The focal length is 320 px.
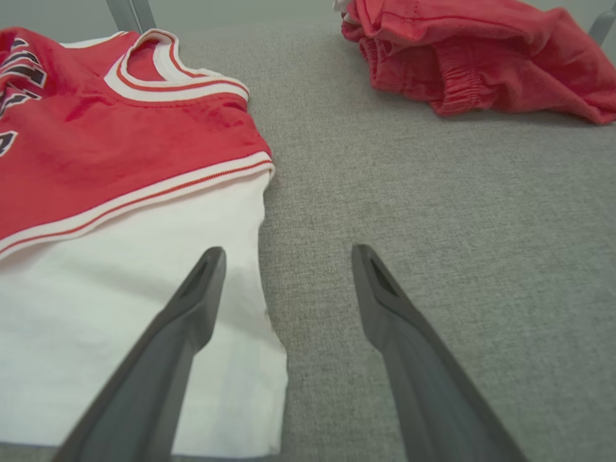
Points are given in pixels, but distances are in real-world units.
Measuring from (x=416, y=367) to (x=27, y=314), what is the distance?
139 mm

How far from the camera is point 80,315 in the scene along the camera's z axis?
11.4 cm

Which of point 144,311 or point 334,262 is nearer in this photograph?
point 144,311

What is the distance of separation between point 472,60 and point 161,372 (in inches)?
8.07

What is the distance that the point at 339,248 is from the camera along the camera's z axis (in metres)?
0.14

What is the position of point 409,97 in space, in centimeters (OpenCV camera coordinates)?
(6.4, -8.4, 20.5)

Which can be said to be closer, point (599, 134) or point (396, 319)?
point (396, 319)

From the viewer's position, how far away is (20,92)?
0.19 meters

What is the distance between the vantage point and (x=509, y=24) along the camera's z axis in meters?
0.16

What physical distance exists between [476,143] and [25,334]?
0.767ft

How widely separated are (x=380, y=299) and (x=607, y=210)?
145 mm

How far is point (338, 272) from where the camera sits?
0.14 m

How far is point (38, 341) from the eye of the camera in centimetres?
10.8

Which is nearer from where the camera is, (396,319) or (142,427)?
(142,427)

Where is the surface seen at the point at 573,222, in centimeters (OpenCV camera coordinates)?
(12.1, -0.4, 15.3)

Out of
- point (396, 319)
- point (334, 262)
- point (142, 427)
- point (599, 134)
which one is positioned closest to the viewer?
point (142, 427)

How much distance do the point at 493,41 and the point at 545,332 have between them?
14.4cm

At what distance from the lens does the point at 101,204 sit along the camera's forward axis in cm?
13.9

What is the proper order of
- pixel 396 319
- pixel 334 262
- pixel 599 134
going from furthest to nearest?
pixel 599 134 > pixel 334 262 > pixel 396 319

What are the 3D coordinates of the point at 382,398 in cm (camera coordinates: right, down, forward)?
(2.5, 5.7, 11.0)

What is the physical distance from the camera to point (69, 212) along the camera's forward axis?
0.14 metres

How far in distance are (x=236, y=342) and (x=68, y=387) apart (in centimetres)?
6.1

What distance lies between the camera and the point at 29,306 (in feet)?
0.37
